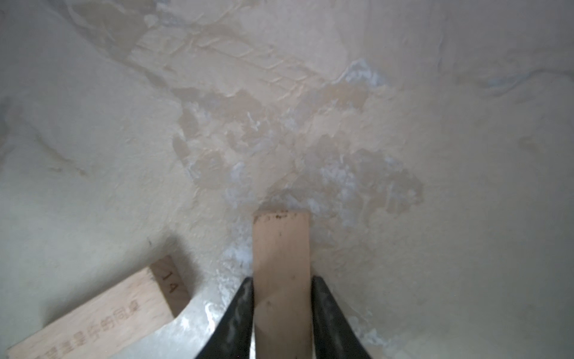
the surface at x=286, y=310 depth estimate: 8.4cm.
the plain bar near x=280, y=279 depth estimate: 8.5cm.
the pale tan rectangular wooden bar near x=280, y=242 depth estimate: 8.5cm.
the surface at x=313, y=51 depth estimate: 10.4cm.
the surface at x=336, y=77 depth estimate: 10.3cm.
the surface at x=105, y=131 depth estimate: 10.5cm.
